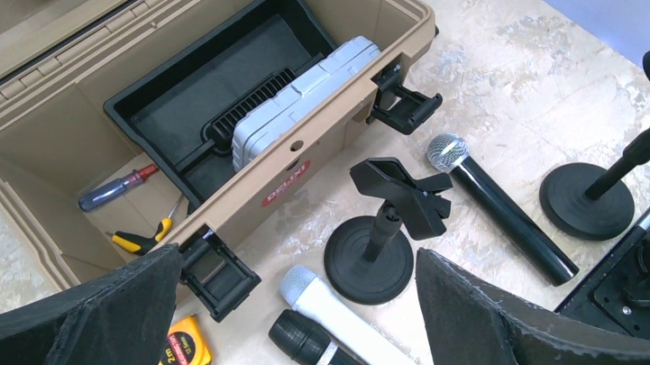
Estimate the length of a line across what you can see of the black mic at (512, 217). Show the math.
Real span ≈ 23.5 cm
Endpoints: (434, 139), (572, 277)
Apparent span = √((572 - 434)² + (277 - 139)²) = 195 px
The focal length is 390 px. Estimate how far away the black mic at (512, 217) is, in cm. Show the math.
Depth = focal length · real span / apparent span = 390 · 23.5 / 195 = 47.0 cm
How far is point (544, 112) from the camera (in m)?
0.57
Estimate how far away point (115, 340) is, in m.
0.10
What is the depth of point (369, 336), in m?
0.42
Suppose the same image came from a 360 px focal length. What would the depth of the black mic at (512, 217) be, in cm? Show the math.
Depth = focal length · real span / apparent span = 360 · 23.5 / 195 = 43.4 cm
